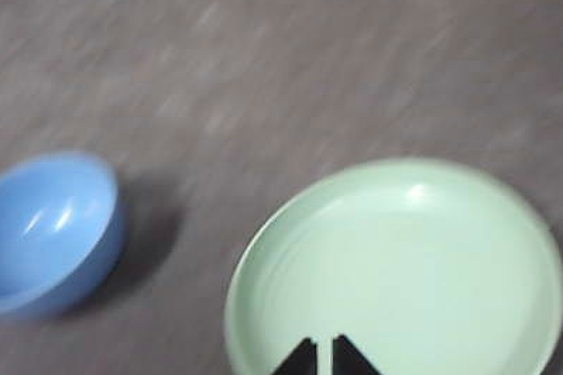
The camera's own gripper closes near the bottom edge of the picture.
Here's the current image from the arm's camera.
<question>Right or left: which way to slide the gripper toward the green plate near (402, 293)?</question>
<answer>right</answer>
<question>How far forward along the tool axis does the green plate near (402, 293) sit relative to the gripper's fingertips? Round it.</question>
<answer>approximately 10 inches</answer>
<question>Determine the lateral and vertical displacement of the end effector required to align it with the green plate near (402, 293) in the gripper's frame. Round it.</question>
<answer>2 inches to the right; 5 inches down</answer>
